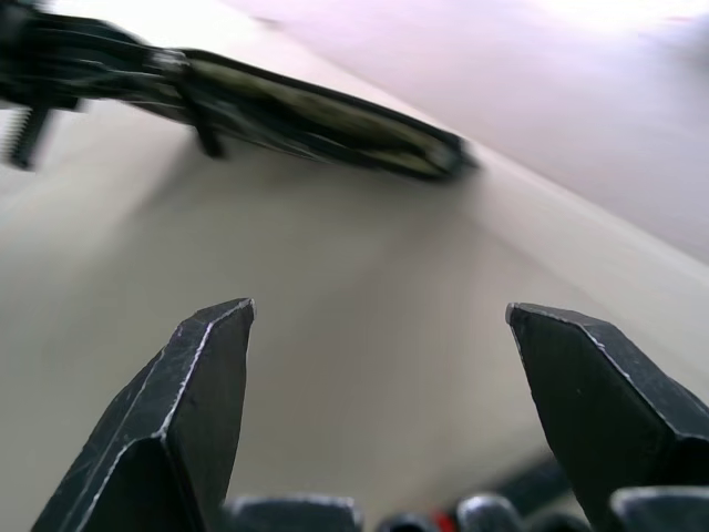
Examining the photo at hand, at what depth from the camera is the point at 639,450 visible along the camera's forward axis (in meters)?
0.062

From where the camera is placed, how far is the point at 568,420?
0.078 meters

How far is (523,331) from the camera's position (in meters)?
0.098

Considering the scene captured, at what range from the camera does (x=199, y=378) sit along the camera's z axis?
0.067 metres

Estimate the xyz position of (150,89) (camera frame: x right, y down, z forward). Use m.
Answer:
(-0.110, -0.099, 0.242)

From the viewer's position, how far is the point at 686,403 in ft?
0.199

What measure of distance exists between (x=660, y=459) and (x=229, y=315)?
7.2 centimetres

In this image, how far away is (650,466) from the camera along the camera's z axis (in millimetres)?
61

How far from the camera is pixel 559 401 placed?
0.266 ft

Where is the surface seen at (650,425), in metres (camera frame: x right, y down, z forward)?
(0.042, 0.022, 0.060)

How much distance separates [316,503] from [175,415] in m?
0.022

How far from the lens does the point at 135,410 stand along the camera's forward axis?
2.36 inches

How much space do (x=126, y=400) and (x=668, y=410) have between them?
0.076 m

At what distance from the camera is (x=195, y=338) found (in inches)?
2.86

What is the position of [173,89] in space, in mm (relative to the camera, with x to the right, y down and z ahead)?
(-95, -96, 236)
